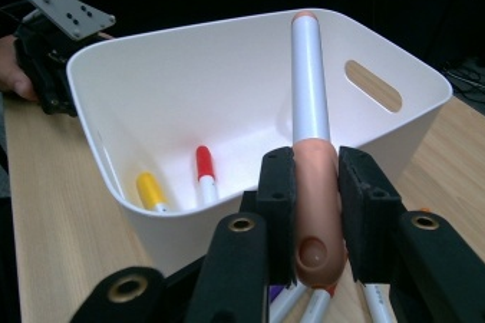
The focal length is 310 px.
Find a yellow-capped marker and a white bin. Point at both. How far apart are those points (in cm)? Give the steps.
Yellow-capped marker: at (149, 191), depth ≈ 29.7 cm
White bin: at (201, 71), depth ≈ 29.7 cm
Difference in the image plane ≈ 12.5 cm
Depth difference = 29.7 − 29.7 = 0.0 cm
Distance = √(difference in the image plane² + depth difference²) = √(12.5² + 0.0²) = 12.5 cm
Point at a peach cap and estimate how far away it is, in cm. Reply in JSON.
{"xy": [317, 193], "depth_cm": 9.4}
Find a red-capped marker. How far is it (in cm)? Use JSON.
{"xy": [204, 167], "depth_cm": 32.0}
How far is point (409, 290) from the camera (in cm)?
6.6
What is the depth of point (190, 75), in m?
0.293
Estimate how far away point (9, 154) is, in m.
0.331
